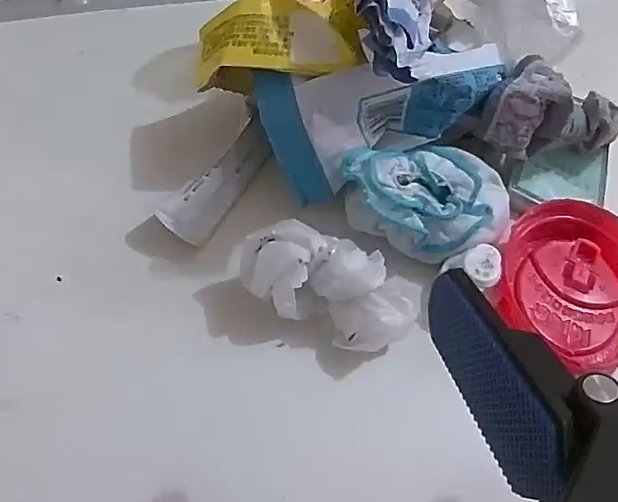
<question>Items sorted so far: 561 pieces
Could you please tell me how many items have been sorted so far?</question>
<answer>561 pieces.</answer>
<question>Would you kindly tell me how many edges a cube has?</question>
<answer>Twelve edges.</answer>
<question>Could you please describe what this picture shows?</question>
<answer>A pile of mixed litter, including crumpled wrappers, a rolled-up white and teal item and a round red lid, lies on a pale surface with part of a gripper at the lower right.</answer>
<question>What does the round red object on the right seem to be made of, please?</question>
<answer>Plastic.</answer>
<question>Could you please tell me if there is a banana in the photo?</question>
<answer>No, there isn't.</answer>
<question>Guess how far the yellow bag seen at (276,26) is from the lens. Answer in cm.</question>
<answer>21.9 centimetres</answer>
